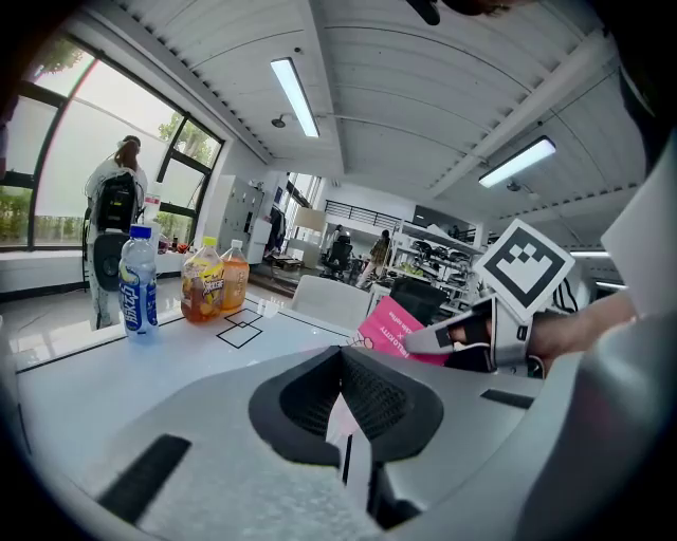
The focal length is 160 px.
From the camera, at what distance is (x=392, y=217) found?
4452 mm

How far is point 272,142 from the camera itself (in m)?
2.657

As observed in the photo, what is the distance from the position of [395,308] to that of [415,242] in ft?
9.876

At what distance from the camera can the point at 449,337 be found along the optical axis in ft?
0.433

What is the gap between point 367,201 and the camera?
14.978 feet

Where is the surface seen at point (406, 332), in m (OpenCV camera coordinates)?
(0.092, 0.088, 0.197)

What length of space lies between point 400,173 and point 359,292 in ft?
9.785

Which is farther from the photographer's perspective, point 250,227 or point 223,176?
point 250,227

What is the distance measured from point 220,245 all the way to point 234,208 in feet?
2.267

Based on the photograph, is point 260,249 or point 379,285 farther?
point 260,249

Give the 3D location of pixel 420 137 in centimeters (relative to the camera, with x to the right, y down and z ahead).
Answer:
(113.9, -180.1, 170.4)

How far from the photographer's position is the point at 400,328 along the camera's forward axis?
0.206 m

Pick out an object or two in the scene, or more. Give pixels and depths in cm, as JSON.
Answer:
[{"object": "pink packet", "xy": [394, 322], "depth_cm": 21.6}]

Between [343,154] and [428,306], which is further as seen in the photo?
[343,154]

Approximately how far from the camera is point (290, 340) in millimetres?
381

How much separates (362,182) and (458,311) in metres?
3.247

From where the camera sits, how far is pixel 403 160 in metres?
2.357

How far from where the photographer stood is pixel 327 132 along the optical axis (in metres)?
2.140
